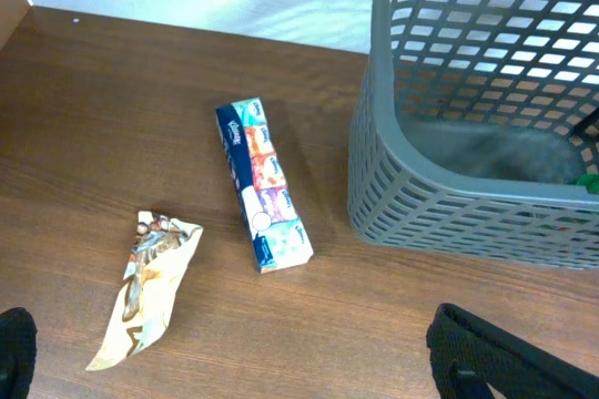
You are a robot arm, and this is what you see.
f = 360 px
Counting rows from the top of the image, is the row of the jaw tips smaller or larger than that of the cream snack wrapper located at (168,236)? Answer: larger
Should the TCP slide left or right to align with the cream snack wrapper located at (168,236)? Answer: left
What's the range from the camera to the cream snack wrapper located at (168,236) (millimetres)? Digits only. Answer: 479
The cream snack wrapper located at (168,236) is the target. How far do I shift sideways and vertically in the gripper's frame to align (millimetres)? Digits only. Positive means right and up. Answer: (-109, -182)
